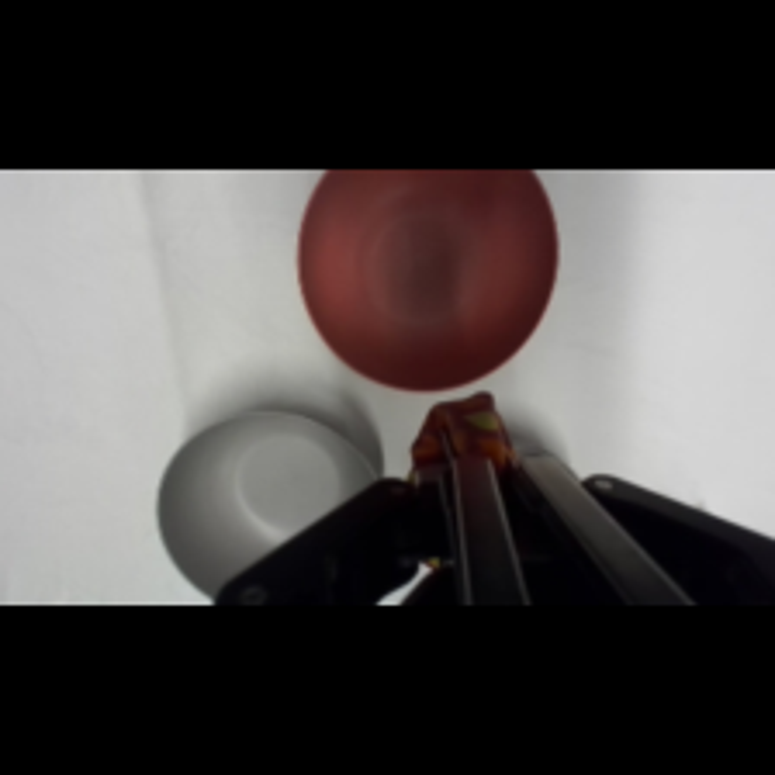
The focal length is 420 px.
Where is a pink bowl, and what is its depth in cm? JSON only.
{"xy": [427, 278], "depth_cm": 34.0}
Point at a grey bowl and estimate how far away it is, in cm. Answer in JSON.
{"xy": [261, 493], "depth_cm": 37.8}
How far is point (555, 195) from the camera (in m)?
0.330
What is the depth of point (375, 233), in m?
0.329
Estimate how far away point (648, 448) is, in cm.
37.8
